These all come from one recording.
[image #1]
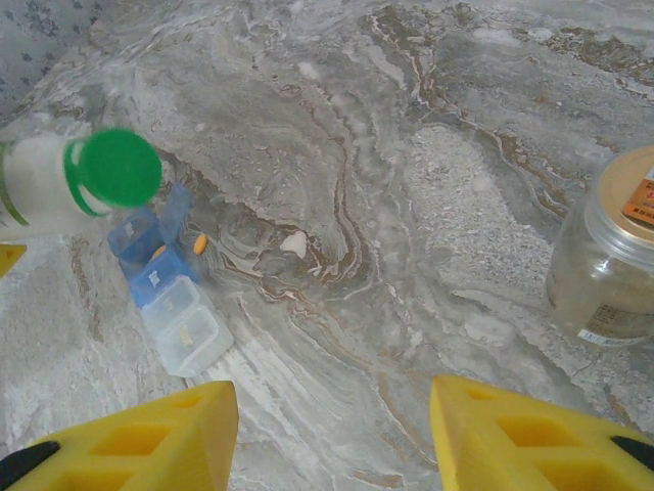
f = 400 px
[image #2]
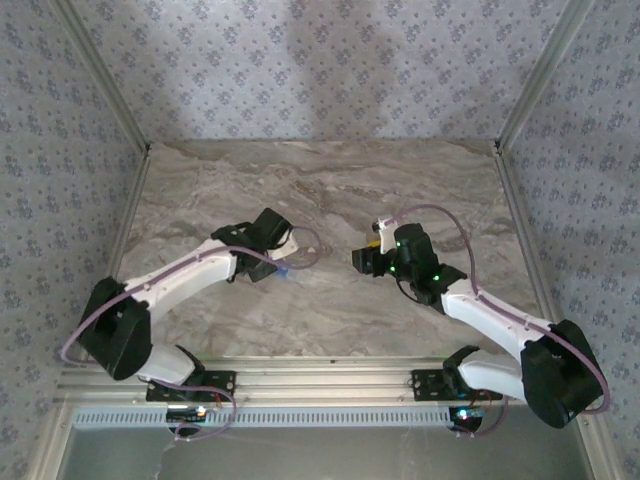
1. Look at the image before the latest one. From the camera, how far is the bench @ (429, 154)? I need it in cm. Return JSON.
{"estimate_cm": 27.3}
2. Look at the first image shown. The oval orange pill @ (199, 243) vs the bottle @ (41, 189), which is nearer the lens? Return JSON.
{"estimate": "bottle"}
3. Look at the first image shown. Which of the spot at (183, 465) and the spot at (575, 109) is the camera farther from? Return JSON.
{"estimate": "spot at (575, 109)"}
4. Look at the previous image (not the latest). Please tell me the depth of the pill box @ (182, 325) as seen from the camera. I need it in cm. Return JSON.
{"estimate_cm": 25.8}
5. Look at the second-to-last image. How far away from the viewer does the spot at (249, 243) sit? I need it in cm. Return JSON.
{"estimate_cm": 29.0}
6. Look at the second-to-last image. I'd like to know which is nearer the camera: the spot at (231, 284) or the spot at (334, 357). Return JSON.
{"estimate": "spot at (334, 357)"}
